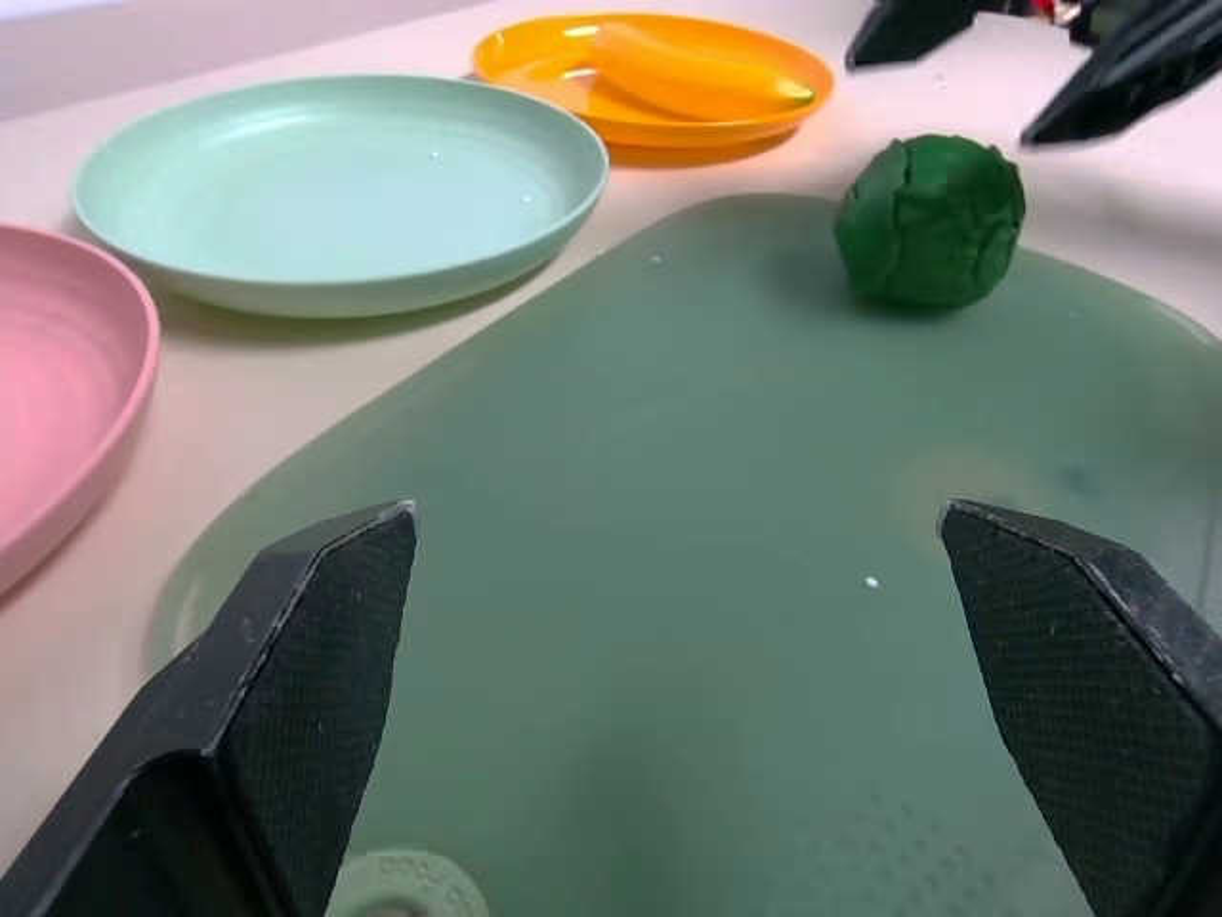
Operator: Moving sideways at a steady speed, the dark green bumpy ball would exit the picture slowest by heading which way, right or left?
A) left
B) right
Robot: A) left
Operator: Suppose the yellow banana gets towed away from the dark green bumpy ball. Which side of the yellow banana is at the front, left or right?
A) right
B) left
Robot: B) left
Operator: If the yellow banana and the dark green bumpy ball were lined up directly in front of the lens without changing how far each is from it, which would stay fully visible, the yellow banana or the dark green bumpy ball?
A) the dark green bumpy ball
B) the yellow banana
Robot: A) the dark green bumpy ball
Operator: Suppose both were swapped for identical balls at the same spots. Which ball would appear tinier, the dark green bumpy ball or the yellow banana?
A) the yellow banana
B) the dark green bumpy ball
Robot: A) the yellow banana
